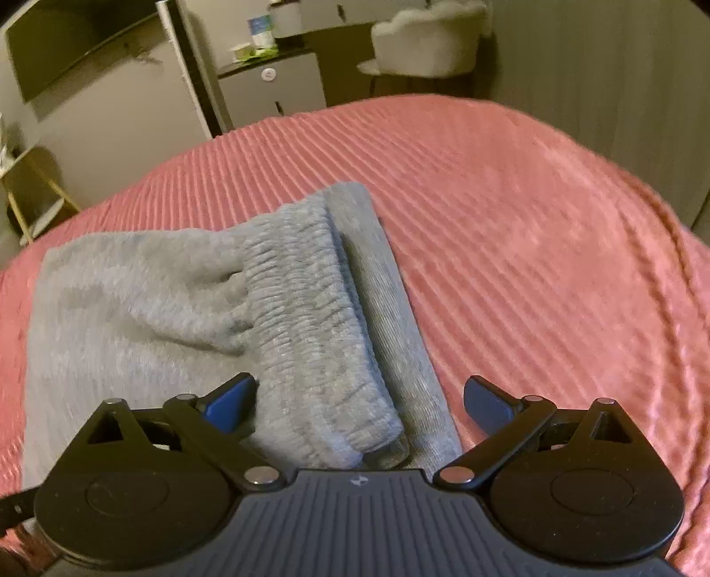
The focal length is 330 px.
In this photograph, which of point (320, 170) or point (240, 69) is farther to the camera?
point (240, 69)

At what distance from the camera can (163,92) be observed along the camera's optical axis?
114.9cm

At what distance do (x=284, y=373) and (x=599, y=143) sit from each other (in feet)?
3.899

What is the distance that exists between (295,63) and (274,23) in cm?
25.6

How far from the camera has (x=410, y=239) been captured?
25.2 cm

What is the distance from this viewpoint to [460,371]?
0.184 m

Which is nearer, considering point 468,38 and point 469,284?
point 469,284

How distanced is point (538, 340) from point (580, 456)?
0.145m

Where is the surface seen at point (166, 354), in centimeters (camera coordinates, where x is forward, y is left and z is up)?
(16.7, 11.4, -3.1)

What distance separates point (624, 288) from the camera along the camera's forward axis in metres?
0.194

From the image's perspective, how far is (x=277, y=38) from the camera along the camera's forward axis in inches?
41.21

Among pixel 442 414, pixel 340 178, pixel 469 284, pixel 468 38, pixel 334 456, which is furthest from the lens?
pixel 468 38

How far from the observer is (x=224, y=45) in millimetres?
1068

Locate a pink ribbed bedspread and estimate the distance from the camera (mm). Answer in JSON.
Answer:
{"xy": [532, 231], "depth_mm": 239}

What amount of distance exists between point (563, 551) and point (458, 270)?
20.8 centimetres

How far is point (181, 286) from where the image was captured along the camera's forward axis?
6.94 inches

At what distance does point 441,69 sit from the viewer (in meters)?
0.951

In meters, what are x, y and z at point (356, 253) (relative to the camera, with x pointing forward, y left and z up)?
(0.202, 0.003, 0.030)
